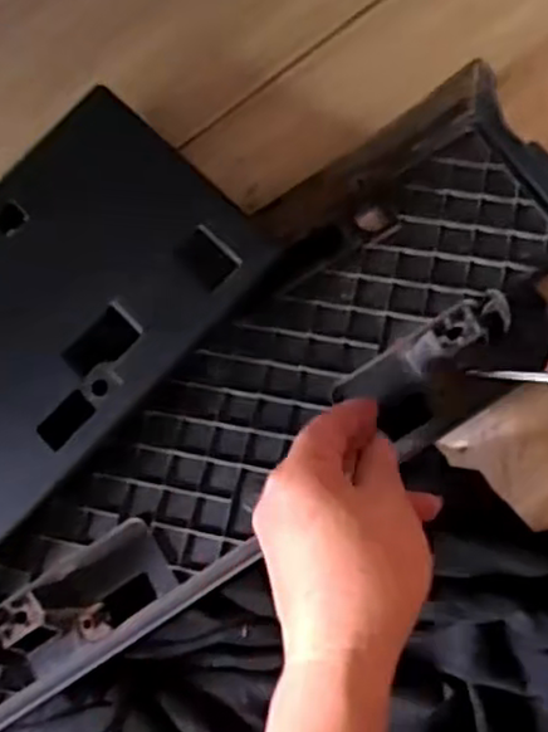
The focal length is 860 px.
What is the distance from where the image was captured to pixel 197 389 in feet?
1.59

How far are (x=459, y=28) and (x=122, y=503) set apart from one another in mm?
349

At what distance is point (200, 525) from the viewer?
45.4 cm

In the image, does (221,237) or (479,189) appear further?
(479,189)

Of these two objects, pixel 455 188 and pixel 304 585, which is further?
pixel 455 188

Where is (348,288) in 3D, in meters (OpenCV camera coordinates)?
(0.043, -0.044, 0.486)

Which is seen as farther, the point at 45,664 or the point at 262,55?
the point at 262,55

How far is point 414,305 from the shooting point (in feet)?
1.56

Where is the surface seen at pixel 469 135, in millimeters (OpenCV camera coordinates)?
(114, -134, 496)

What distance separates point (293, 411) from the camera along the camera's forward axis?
1.535ft

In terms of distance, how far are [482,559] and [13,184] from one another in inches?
12.78

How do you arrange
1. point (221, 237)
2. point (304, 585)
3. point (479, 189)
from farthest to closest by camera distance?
point (479, 189) > point (221, 237) > point (304, 585)

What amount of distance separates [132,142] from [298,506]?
229 millimetres

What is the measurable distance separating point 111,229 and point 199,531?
166 millimetres

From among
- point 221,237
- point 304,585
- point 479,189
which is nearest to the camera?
point 304,585

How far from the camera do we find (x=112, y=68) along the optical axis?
0.52 metres

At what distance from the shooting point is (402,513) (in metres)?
0.36

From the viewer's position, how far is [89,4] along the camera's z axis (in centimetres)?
52.8

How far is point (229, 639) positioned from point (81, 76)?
1.105 ft

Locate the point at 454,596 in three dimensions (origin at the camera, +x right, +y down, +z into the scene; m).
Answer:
(0.094, 0.120, 0.442)

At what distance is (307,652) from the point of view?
0.34 metres

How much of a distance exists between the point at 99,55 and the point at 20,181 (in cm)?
10.1

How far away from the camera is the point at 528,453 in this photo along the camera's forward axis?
484 mm
